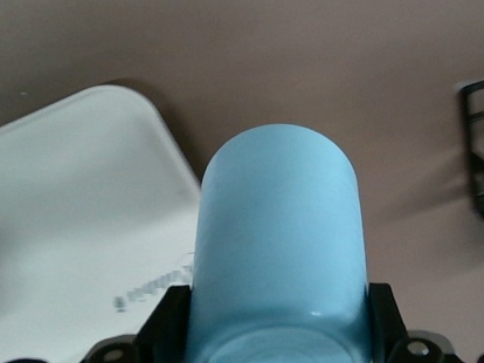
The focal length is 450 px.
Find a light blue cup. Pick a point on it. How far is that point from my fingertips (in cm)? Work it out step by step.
Where the fingertips would meet: pixel (280, 304), depth ≈ 16.4 cm
Light blue cup: pixel (279, 327), depth ≈ 12.5 cm
Ahead = object depth - fingertip depth = 12.5 - 16.4 = -3.9 cm
Right of the fingertips ≈ 0.2 cm
Down from the fingertips ≈ -0.8 cm
Straight-line distance = √(ahead² + right² + down²) = √((-3.9)² + 0.2² + (-0.8)²) = 4.0 cm
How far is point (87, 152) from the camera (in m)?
0.328
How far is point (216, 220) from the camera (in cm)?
16.2
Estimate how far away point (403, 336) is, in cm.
12.0
